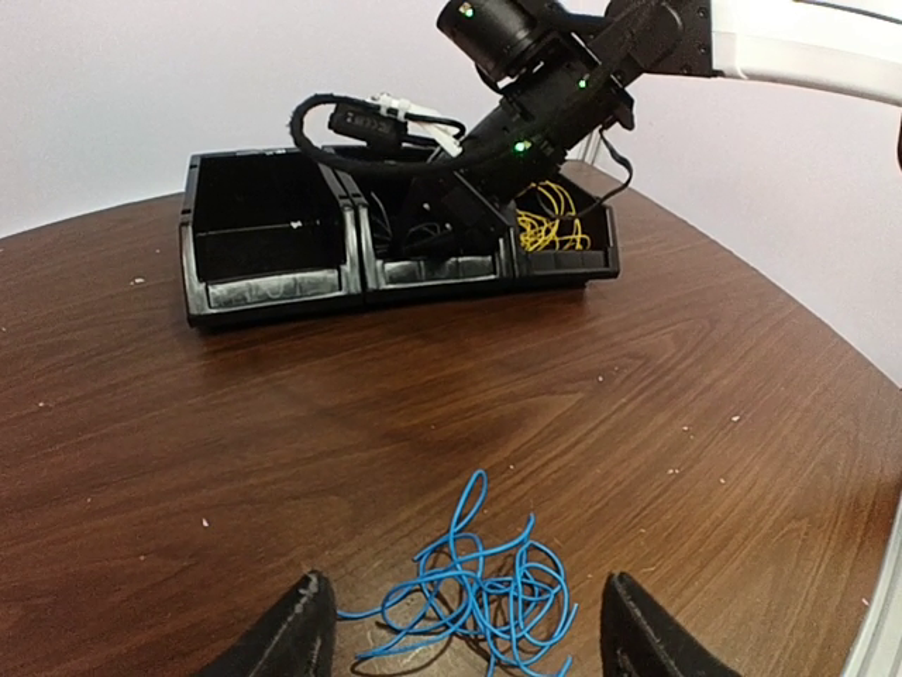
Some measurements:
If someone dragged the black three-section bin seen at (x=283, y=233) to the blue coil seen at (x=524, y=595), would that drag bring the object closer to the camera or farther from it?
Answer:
Closer.
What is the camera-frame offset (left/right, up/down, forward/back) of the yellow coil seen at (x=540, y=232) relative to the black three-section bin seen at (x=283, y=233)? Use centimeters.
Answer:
Right: 24.0 cm, up: 0.1 cm, forward: 1.5 cm.
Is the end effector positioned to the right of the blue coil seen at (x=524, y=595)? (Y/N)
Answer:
N.
